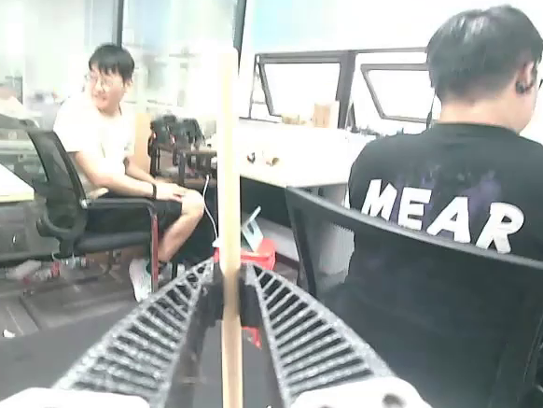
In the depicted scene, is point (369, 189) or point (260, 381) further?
point (369, 189)

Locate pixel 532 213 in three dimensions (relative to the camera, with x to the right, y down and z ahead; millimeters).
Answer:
(372, 13, 621)

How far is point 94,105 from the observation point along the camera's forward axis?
64.64 inches

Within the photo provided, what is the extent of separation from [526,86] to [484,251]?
309 millimetres

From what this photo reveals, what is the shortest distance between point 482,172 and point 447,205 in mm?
72

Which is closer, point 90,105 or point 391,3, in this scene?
point 90,105

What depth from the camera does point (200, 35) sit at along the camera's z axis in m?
2.806

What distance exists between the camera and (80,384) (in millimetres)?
81

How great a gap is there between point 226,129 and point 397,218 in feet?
2.124

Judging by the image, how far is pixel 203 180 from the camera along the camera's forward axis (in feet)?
6.657

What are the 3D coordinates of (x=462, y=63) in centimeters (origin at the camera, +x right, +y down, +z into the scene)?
(30.5, -22.6, 68.9)

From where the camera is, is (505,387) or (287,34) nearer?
(505,387)

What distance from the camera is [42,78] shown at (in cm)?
216.0

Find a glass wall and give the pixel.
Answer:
(168, 26)

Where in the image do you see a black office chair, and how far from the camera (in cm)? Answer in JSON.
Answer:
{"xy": [431, 297], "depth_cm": 60.6}

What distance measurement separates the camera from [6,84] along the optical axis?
2.055 m

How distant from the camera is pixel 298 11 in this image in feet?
9.134

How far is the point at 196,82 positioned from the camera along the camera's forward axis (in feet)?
9.322

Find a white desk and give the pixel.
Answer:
(299, 161)

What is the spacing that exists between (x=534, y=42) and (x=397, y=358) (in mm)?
532
